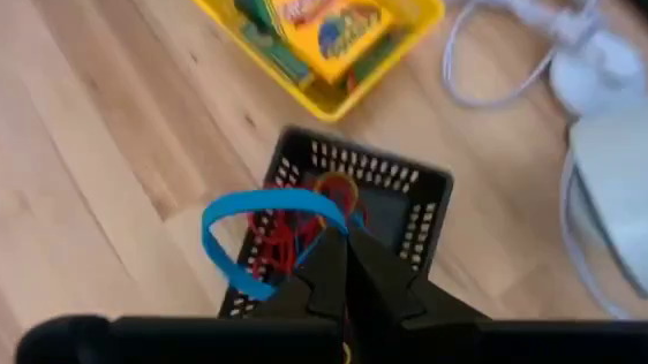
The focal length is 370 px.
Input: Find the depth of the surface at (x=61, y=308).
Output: Around 28.4 centimetres
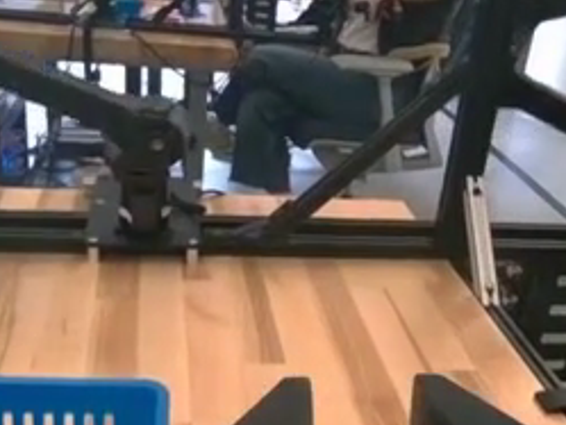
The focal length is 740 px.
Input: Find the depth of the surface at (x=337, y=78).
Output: Around 238.9 centimetres
